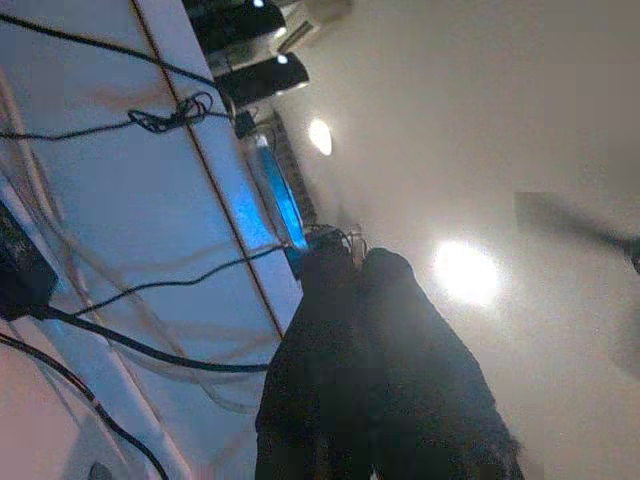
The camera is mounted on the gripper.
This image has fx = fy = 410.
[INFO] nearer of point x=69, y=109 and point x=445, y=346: point x=445, y=346
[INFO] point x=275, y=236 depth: 0.44 metres
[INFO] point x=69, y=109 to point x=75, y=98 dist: 0.01 metres
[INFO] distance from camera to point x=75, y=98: 0.36 metres
